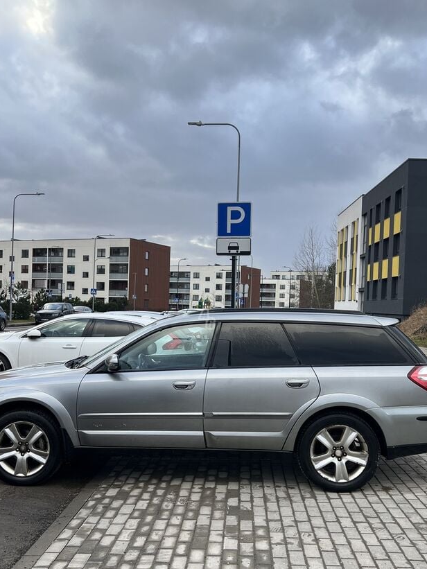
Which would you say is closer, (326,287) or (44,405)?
(44,405)

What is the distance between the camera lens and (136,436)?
5.12 meters

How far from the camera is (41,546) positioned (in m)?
3.85

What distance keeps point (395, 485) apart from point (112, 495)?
2.61m

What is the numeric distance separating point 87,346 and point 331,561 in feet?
23.6

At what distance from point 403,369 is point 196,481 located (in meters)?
2.16

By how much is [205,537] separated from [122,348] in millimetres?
2009

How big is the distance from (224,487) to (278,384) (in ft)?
3.50

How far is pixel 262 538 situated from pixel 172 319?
2282mm

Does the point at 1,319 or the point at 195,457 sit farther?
the point at 1,319

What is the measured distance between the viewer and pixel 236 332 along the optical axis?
17.7 ft

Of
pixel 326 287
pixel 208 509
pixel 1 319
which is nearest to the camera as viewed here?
pixel 208 509

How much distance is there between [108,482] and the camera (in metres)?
5.31

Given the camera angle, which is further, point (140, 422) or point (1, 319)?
point (1, 319)

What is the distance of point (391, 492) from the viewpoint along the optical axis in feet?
16.8

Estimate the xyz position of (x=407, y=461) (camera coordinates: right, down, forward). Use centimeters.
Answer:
(212, 194, 625)

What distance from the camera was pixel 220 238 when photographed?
37.8 ft

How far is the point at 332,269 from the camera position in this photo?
253 ft

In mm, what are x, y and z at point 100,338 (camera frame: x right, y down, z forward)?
(-2012, 965, 10236)

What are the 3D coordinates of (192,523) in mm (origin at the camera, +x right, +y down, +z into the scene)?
(-159, 1797, 4258)

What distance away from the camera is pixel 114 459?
6.19 meters

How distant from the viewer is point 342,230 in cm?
6295

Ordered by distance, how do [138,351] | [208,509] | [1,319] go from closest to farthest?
[208,509], [138,351], [1,319]
